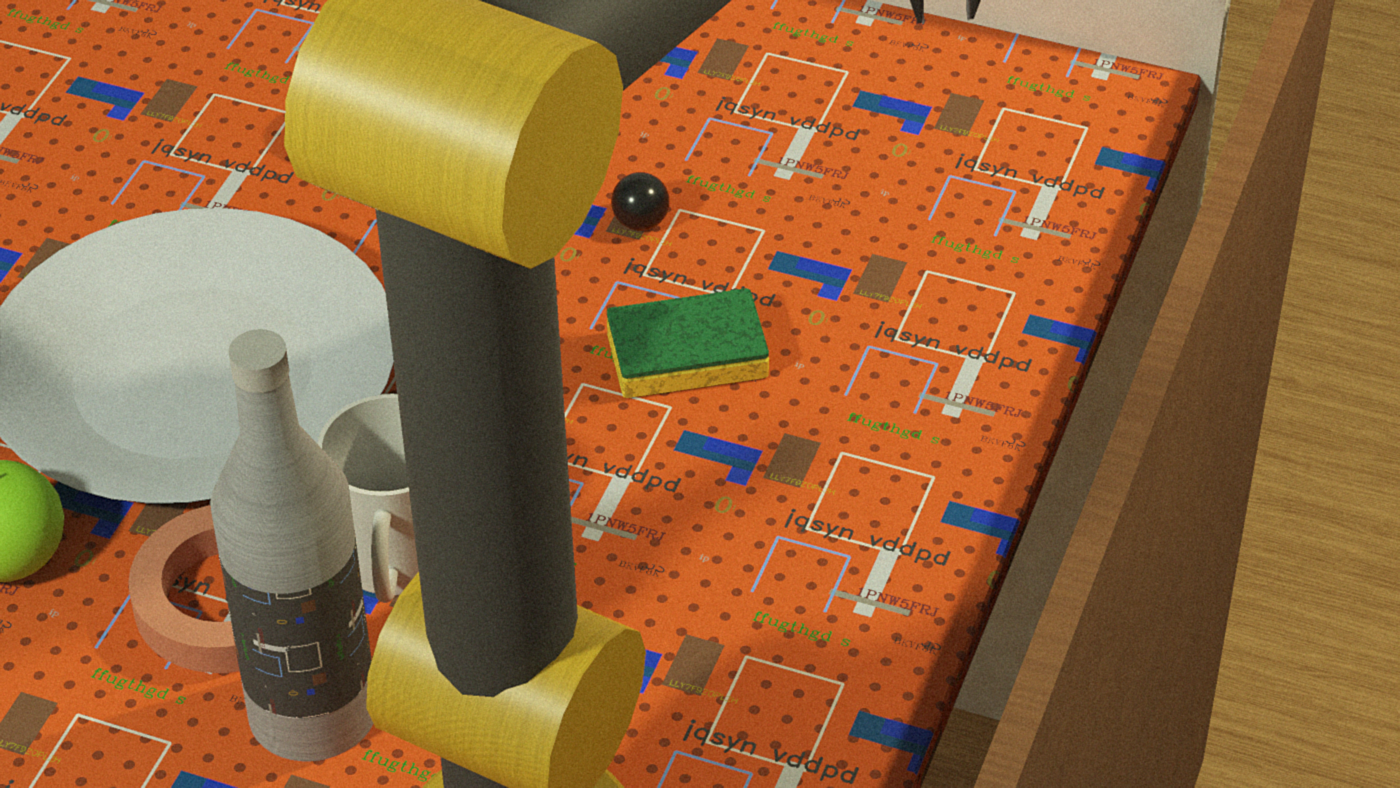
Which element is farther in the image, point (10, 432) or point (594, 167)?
point (10, 432)

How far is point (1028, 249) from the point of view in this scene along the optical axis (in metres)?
2.133

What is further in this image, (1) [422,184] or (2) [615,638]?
(2) [615,638]

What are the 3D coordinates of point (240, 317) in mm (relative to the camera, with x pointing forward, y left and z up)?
(2088, 304, 51)

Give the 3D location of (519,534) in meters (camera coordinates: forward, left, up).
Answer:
(1.523, 0.087, -0.068)

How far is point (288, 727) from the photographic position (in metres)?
1.815

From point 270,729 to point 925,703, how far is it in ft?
1.256

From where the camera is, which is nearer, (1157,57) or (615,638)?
(615,638)

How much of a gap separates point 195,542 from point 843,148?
557 millimetres

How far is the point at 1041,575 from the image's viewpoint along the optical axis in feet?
8.830

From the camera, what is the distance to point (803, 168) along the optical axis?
2192 millimetres

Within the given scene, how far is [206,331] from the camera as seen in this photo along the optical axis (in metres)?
2.079

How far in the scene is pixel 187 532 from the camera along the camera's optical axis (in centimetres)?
192.9

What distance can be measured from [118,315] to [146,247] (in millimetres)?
55

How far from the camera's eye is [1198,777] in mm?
2801

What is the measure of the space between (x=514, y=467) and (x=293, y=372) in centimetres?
59.3

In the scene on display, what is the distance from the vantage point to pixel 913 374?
80.79 inches
